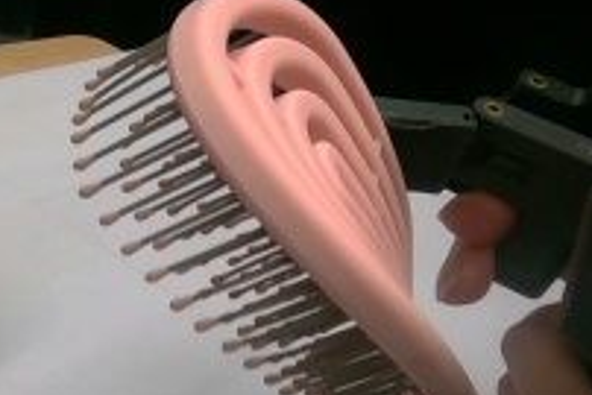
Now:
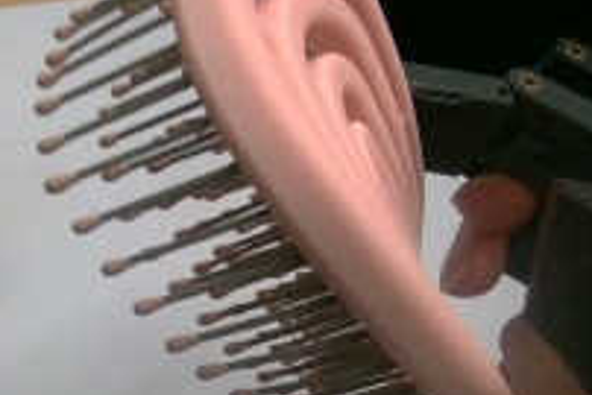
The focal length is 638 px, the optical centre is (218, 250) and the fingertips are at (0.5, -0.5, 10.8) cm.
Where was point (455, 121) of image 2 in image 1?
[427, 145]
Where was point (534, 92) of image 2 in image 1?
[497, 116]
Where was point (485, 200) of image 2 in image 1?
[467, 214]
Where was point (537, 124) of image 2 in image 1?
[508, 144]
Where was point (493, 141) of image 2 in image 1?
[467, 161]
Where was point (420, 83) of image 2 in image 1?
[392, 114]
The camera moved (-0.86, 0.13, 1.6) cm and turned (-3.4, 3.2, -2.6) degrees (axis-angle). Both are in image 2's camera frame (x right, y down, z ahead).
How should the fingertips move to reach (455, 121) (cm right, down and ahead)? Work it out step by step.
In image 1: (427, 145)
Lens distortion: small
Without the rotation = (427, 145) rotated by (3.4, -3.2, 2.6) degrees = (396, 117)
Parallax in x = 396 - 455 = -59 px
Pixels from centre = 396 - 218 = 178 px
Depth = (focal length · move right - pixels from centre · move ahead) / parallax = (638 · (-0.86) - 178 · 1.6) / (-59) = (-548.68 - 284.8) / (-59) = -833.48 / (-59) = 14.1 cm
Right of the camera = (x - centre x) · depth / focal length = (455 - 218) · 14.1 / 638 = 5.2 cm
Down from the camera = (y - centre y) · depth / focal length = (121 - 250) · 14.1 / 638 = -2.9 cm
Offset = (right, down, depth) - fingertips = (5.2, -2.9, 14.1) - (0.5, -0.5, 10.8) = (4.7, -2.4, 3.3) cm
Between the fingers? no
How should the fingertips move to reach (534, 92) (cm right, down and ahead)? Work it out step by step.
In image 1: (497, 116)
Lens distortion: small
Without the rotation = (497, 116) rotated by (3.4, -3.2, 2.6) degrees = (466, 91)
Parallax in x = 466 - 534 = -68 px
Pixels from centre = 466 - 218 = 248 px
Depth = (focal length · move right - pixels from centre · move ahead) / parallax = (638 · (-0.86) - 248 · 1.6) / (-68) = (-548.68 - 396.8) / (-68) = -945.48 / (-68) = 13.9 cm
Right of the camera = (x - centre x) · depth / focal length = (534 - 218) · 13.9 / 638 = 6.9 cm
Down from the camera = (y - centre y) · depth / focal length = (92 - 250) · 13.9 / 638 = -3.4 cm
Offset = (right, down, depth) - fingertips = (6.9, -3.4, 13.9) - (0.5, -0.5, 10.8) = (6.4, -2.9, 3.1) cm
Between the fingers? no
